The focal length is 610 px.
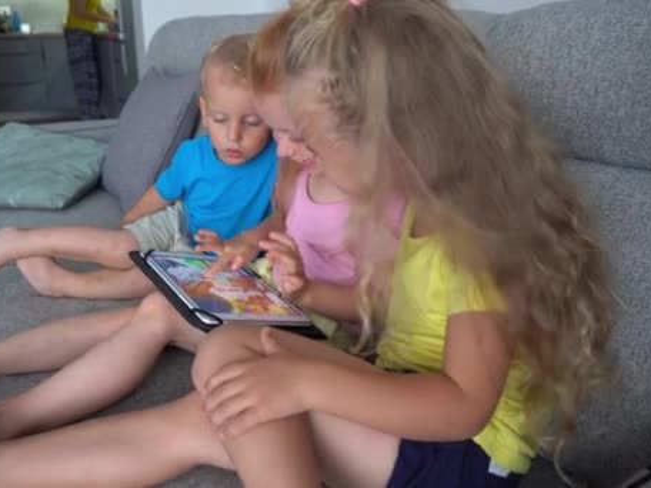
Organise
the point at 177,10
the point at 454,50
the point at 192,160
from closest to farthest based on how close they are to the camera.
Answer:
the point at 454,50
the point at 192,160
the point at 177,10

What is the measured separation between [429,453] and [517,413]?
0.12 metres

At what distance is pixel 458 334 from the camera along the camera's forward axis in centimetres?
63

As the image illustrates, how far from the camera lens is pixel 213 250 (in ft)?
3.43

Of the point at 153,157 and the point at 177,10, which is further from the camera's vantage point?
the point at 177,10

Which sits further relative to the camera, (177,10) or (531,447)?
(177,10)

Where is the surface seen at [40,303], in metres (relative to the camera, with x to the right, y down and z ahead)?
(-0.53, 0.11, 1.12)

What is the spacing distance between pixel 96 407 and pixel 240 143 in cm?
58

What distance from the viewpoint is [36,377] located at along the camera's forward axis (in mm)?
927

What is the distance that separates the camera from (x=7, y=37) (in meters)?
4.78

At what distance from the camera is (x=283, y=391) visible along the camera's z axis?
629 millimetres

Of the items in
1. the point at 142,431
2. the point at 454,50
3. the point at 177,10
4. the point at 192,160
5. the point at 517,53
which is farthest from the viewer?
the point at 177,10

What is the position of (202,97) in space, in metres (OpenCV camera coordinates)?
(-0.26, -0.31, 1.28)

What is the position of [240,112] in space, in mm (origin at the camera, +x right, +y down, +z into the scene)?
(-159, -247, 1140)

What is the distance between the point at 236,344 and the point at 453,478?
0.29 m

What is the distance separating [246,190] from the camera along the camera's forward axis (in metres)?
1.29

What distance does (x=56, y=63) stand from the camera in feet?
16.3

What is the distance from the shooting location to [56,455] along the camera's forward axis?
0.71 meters

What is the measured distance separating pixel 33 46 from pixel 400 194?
5131 millimetres

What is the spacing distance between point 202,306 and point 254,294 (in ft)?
0.40

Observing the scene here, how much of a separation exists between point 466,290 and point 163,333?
0.47 meters

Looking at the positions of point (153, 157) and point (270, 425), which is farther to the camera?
point (153, 157)

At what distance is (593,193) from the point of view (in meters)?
0.78
